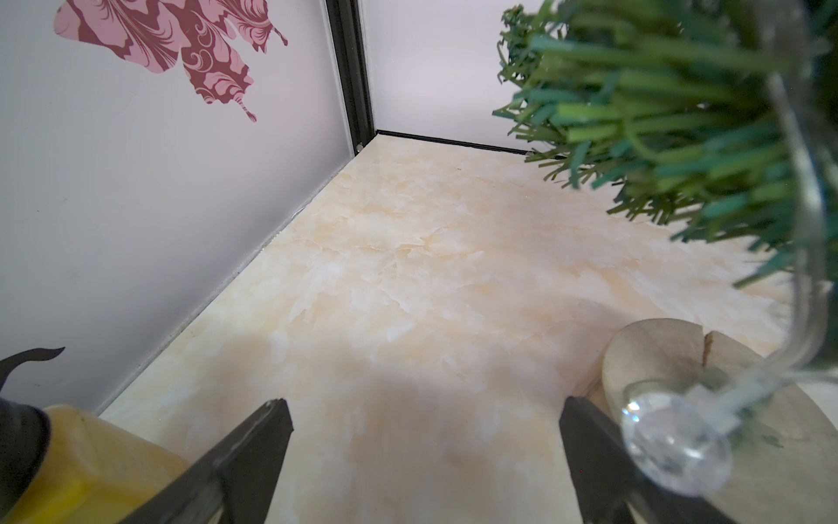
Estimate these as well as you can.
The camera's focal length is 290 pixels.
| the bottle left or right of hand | Left |
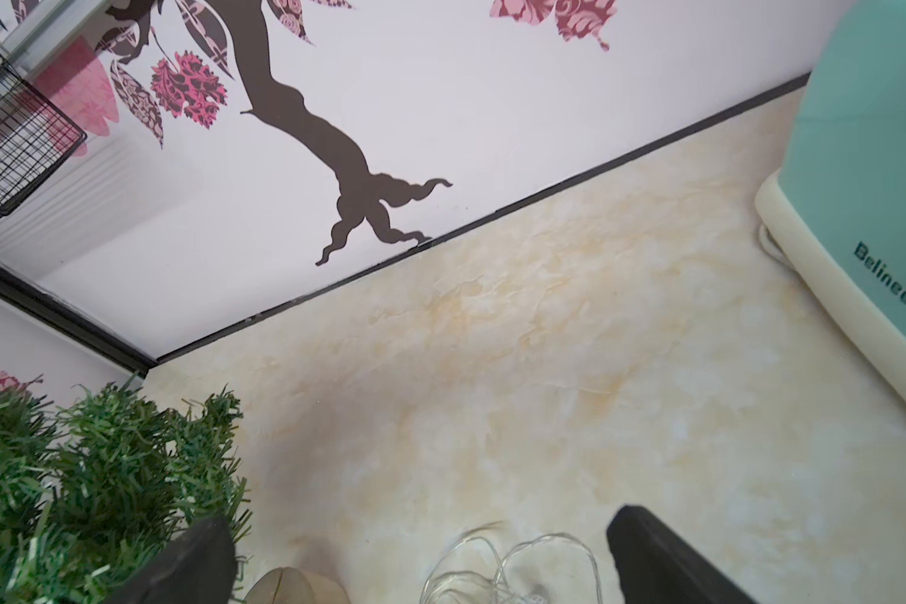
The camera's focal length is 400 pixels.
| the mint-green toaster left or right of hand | Right |
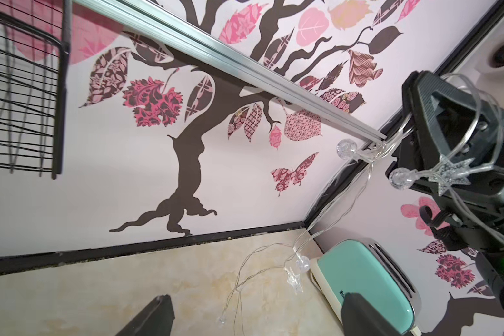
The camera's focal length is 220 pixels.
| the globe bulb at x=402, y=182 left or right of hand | Right |
